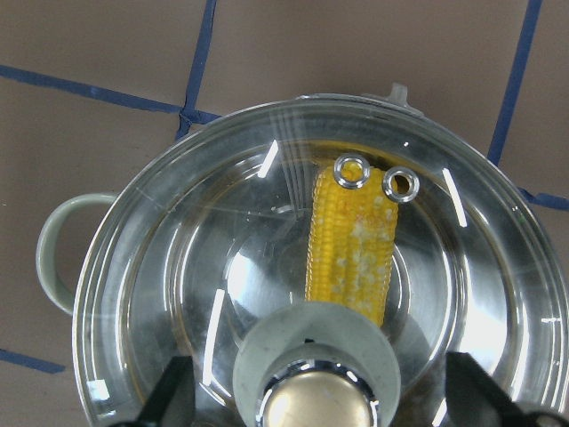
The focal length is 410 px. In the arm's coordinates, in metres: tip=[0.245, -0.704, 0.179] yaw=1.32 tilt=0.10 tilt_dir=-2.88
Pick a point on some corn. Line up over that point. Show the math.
Corn: pixel (354, 221)
Going straight down, the gripper lands at: (316, 362)
Error right in the image ~ 0.023 m
Error up in the image ~ 0.050 m
Image right, in the arm's axes = (cos(yaw), sin(yaw)) = (cos(1.32), sin(1.32)) = (0.248, 0.969)
Image up, in the arm's axes = (-sin(yaw), cos(yaw)) = (-0.969, 0.248)
Move = error right * image right + error up * image up = 0.023 * (0.248, 0.969) + 0.050 * (-0.969, 0.248) = (-0.043, 0.035) m
New position = tip + move = (0.245, -0.704) + (-0.043, 0.035) = (0.202, -0.669) m
Distance to move = sqrt((-0.043)**2 + 0.035**2) = 0.055 m
Already lined up (within 0.02 m)? 0.055 >= 0.02, so no
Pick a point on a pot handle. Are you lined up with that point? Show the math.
Pot handle: pixel (58, 293)
Going straight down, the gripper lands at: (316, 362)
Error right in the image ~ -0.136 m
Error up in the image ~ 0.017 m
Image right, in the arm's axes = (cos(yaw), sin(yaw)) = (cos(1.32), sin(1.32)) = (0.248, 0.969)
Image up, in the arm's axes = (-sin(yaw), cos(yaw)) = (-0.969, 0.248)
Move = error right * image right + error up * image up = -0.136 * (0.248, 0.969) + 0.017 * (-0.969, 0.248) = (-0.050, -0.128) m
New position = tip + move = (0.245, -0.704) + (-0.050, -0.128) = (0.195, -0.832) m
Distance to move = sqrt((-0.050)**2 + (-0.128)**2) = 0.137 m
Lined up (within 0.02 m)? 0.137 >= 0.02, so no
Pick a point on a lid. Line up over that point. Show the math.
Lid: pixel (198, 253)
Going straight down, the gripper lands at: (316, 362)
Error right in the image ~ -0.079 m
Error up in the image ~ 0.029 m
Image right, in the arm's axes = (cos(yaw), sin(yaw)) = (cos(1.32), sin(1.32)) = (0.248, 0.969)
Image up, in the arm's axes = (-sin(yaw), cos(yaw)) = (-0.969, 0.248)
Move = error right * image right + error up * image up = -0.079 * (0.248, 0.969) + 0.029 * (-0.969, 0.248) = (-0.048, -0.069) m
New position = tip + move = (0.245, -0.704) + (-0.048, -0.069) = (0.197, -0.773) m
Distance to move = sqrt((-0.048)**2 + (-0.069)**2) = 0.084 m
Already lined up (within 0.02 m)? 0.084 >= 0.02, so no
